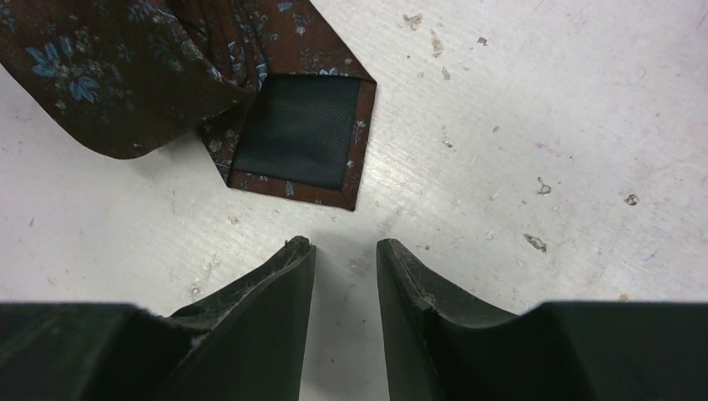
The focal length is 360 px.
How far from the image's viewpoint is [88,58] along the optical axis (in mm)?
110

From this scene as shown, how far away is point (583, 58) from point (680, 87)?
1.67 inches

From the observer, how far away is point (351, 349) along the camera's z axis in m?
0.16

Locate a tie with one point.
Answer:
(124, 76)

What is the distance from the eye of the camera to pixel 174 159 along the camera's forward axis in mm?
167

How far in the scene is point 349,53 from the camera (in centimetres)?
16.3

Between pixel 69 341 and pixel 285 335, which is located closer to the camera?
pixel 69 341

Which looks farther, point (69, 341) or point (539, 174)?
point (539, 174)

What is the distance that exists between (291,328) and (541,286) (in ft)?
0.36

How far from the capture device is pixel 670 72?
0.16 meters

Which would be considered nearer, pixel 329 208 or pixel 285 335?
pixel 285 335

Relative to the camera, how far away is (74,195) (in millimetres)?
169

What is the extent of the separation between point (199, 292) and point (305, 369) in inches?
2.30

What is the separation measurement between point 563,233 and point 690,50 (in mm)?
98

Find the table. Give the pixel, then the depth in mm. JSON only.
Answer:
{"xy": [543, 100], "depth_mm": 159}

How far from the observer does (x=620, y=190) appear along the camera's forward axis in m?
0.15

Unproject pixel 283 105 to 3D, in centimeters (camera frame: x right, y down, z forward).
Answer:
(-3.1, -4.3, 16.3)

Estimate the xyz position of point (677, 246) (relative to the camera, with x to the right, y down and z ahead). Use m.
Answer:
(0.137, 0.019, 0.151)

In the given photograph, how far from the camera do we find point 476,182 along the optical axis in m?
0.16
